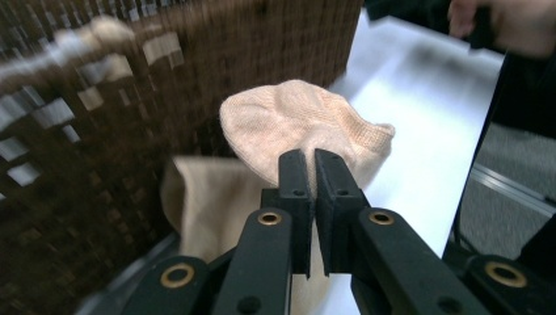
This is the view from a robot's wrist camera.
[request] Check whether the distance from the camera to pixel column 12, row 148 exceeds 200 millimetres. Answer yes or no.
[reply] No.
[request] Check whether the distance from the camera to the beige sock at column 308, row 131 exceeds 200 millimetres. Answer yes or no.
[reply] No.
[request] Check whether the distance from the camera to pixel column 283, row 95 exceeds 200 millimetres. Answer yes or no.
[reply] No.
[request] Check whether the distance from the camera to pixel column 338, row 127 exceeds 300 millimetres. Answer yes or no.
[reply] No.
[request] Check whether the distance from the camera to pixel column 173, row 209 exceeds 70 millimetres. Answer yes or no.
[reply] Yes.
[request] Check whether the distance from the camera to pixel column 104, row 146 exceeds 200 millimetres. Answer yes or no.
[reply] No.
